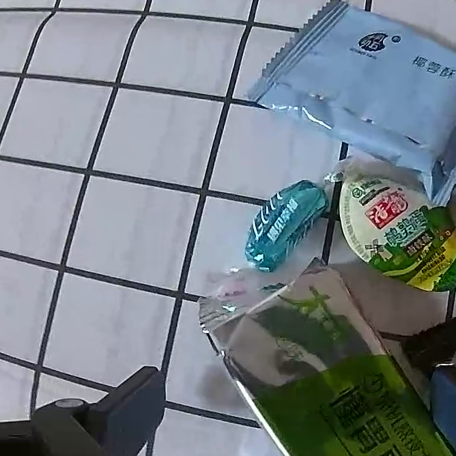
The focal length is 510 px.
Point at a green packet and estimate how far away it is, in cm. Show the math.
Pixel: (297, 347)
Edges: (271, 435), (391, 357)
Size in the image = sqrt((391 - 271)^2 + (435 - 357)^2) = 143 px
Physical size ≈ 4.4 cm
Distance = focal length * physical size / size in the image = 510 * 4.4 / 143 = 15.7 cm
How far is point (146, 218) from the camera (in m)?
0.181
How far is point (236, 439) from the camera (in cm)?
16.6
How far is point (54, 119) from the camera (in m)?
0.188
